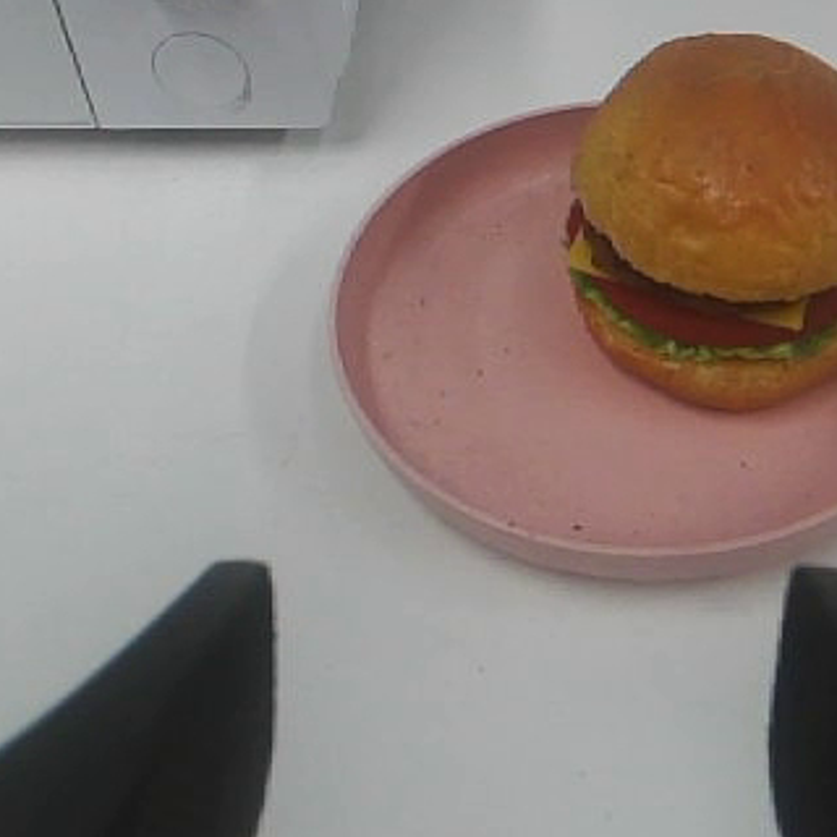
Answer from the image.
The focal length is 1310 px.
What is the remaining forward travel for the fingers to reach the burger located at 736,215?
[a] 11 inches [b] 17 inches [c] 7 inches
a
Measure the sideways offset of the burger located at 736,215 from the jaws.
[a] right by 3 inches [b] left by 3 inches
a
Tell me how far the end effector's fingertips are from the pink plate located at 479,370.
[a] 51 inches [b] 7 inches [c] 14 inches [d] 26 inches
c
